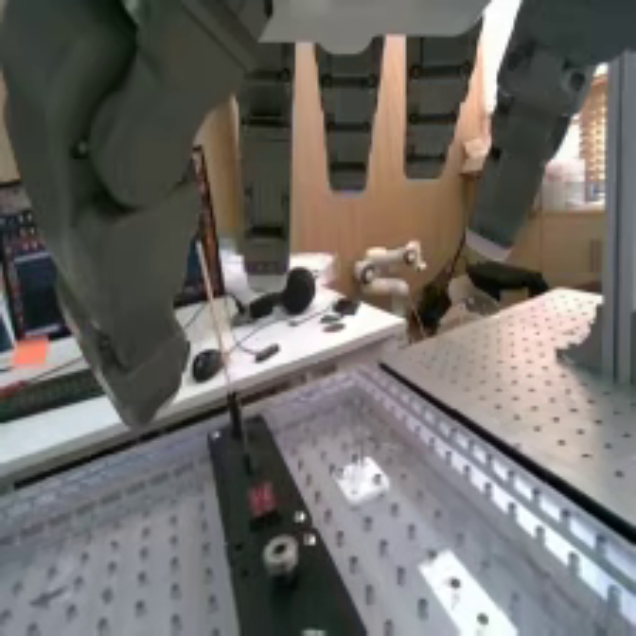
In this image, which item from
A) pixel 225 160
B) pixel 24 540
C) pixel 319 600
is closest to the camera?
pixel 319 600

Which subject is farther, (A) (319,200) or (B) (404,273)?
(B) (404,273)

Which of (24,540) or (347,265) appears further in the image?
(347,265)

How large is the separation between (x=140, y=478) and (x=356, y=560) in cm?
26.5

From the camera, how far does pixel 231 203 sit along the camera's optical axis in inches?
109.43

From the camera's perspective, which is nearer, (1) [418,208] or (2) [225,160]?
(2) [225,160]

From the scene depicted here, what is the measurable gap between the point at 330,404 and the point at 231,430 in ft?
0.403

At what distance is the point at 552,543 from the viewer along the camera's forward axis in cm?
26.1

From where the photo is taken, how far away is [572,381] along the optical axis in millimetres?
434

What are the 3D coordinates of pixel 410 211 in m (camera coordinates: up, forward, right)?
(0.658, 3.228, 0.731)

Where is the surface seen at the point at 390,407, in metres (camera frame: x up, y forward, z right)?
(-0.080, 0.456, 0.080)

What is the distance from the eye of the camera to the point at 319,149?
2.793 metres

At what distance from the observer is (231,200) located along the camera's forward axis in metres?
2.778

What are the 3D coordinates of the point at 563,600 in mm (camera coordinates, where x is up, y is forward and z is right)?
(-127, 228, 143)

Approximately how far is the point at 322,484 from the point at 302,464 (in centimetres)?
3.9

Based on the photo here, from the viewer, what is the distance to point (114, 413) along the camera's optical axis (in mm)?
767

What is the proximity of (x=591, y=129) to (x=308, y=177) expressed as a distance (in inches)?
72.00

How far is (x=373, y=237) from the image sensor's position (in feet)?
10.310

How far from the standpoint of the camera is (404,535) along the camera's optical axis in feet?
0.953

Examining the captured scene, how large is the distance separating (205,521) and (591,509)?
31.2 centimetres

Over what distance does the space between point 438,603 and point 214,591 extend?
0.156 m

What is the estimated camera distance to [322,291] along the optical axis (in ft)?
4.398

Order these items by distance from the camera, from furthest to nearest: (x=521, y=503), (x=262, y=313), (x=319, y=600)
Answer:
(x=262, y=313)
(x=521, y=503)
(x=319, y=600)
